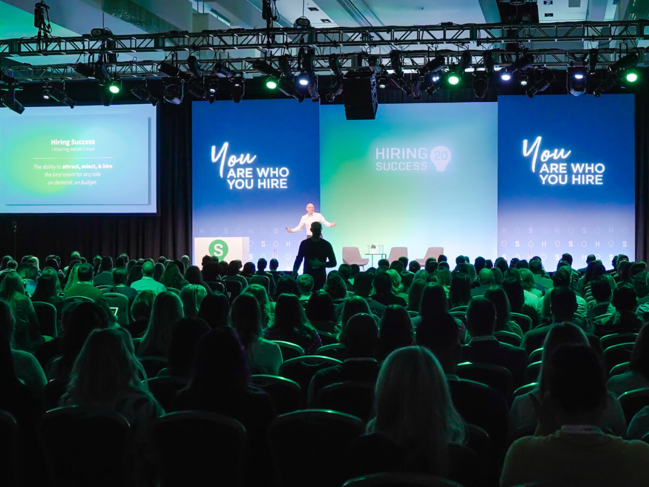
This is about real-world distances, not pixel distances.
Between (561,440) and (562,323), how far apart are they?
5.96 ft

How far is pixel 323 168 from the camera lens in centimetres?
1677

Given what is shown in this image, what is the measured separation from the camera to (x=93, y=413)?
3.01 meters

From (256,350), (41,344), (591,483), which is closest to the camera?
(591,483)

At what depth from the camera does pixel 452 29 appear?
40.0ft

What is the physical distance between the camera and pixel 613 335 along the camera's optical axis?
480cm

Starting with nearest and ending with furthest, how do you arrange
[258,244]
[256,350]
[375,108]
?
[256,350] → [375,108] → [258,244]

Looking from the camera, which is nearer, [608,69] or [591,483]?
[591,483]

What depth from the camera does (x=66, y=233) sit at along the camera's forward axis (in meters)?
18.4

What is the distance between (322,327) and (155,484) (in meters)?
2.41

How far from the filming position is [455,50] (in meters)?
14.3

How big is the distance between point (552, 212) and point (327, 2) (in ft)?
19.4

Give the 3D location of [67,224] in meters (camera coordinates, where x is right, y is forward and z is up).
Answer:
(-5.22, 18.36, 0.39)

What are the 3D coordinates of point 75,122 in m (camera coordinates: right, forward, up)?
(-4.84, 17.52, 2.37)

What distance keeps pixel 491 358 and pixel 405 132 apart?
40.6ft

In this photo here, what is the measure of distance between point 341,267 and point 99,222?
9.78m

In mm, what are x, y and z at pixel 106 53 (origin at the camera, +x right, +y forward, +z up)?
(-3372, 13890, 2956)

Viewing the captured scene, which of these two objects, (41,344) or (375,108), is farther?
(375,108)

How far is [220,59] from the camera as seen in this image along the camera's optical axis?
13.9 meters

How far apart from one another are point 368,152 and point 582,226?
4.29 metres

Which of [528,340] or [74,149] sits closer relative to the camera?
[528,340]

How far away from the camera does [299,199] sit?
16838 millimetres

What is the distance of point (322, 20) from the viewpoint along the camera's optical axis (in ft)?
47.3
